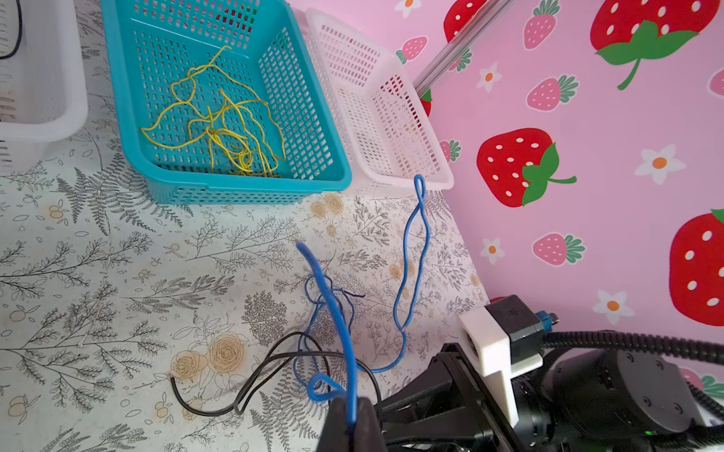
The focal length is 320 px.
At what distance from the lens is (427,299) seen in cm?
59.9

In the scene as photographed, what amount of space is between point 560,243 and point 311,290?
1.826ft

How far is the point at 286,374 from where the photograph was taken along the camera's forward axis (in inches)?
14.66

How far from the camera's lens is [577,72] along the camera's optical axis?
2.186ft

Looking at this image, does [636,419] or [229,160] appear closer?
[636,419]

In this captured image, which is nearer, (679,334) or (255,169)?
(255,169)

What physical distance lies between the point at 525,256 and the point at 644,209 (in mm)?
222

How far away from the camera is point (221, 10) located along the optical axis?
0.494 metres

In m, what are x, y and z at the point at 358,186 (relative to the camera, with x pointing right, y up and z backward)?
(-0.008, 0.060, -0.534)

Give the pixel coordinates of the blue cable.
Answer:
(338, 304)

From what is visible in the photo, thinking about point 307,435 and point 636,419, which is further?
point 307,435

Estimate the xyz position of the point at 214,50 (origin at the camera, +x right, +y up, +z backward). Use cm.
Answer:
(-24.5, 27.0, -52.0)

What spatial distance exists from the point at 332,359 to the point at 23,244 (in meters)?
0.341

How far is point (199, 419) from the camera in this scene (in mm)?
301

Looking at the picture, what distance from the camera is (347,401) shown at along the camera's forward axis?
8.9 centimetres

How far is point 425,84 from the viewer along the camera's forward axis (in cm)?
91.6

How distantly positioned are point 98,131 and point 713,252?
0.906m

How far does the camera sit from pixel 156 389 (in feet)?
0.950
